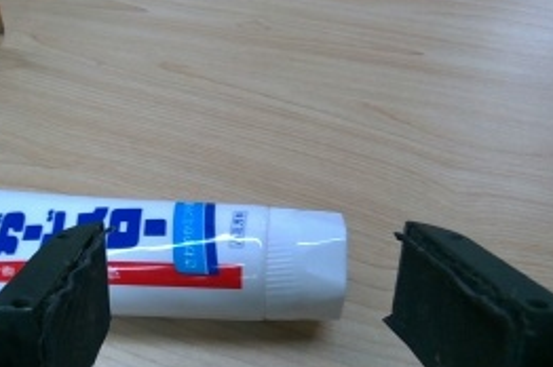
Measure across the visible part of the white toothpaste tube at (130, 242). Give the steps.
Physical size ~ 3.9 cm
Endpoints: (130, 314), (131, 200)
Size in pixels = sqrt((131 - 130)**2 + (314 - 200)**2) = 114 px
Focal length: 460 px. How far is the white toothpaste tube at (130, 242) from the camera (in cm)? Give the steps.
Distance from the camera = focal length * physical size / size in pixels = 460 * 3.9 / 114 = 15.7 cm
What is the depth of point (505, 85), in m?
0.247
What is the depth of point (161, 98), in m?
0.247
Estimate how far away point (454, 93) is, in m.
0.243
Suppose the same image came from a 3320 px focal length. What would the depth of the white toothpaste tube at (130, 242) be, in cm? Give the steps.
Distance from the camera = focal length * physical size / size in pixels = 3320 * 3.9 / 114 = 113.6 cm
